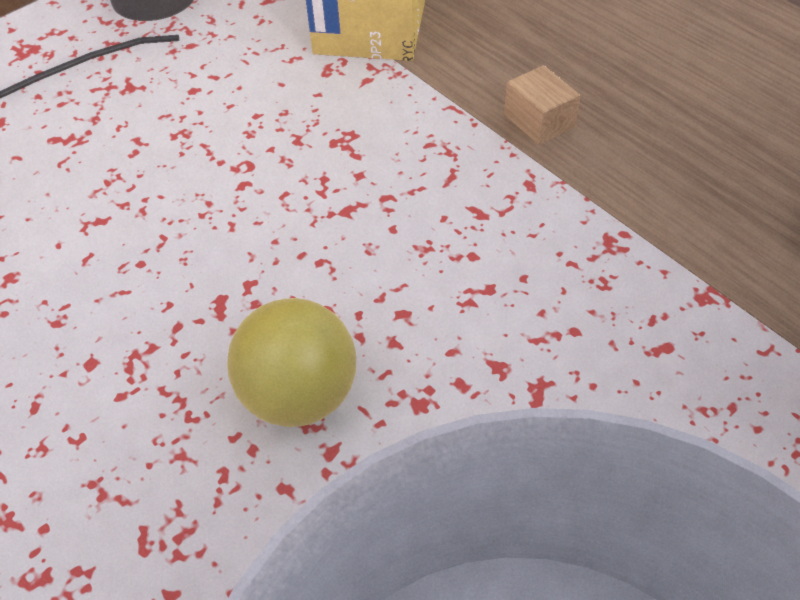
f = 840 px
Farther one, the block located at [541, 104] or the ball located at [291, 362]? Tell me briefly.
The block, I'd say.
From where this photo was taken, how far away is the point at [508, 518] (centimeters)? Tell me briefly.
Somewhere near 31.0 cm.
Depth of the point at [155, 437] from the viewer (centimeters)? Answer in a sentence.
That's 38.2 cm.
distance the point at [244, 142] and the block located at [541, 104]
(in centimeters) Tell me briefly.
17.6 cm or so.
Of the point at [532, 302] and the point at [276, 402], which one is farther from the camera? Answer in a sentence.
I'd go with the point at [532, 302].
